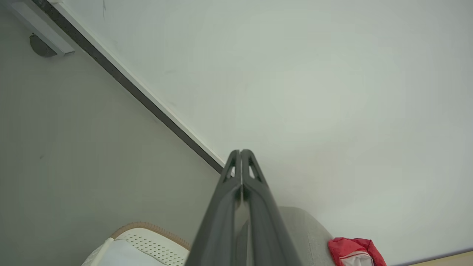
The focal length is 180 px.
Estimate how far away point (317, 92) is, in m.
0.63
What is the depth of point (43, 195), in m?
0.36
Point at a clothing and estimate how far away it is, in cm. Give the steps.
Position in the image: (353, 251)
Edges: (329, 251), (378, 251)
Span in the image = 378 - 329 = 49 px
Physical span ≈ 14.6 cm
Depth = focal length * physical span / span in the image = 180 * 14.6 / 49 = 53.6 cm
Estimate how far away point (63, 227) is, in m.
0.36
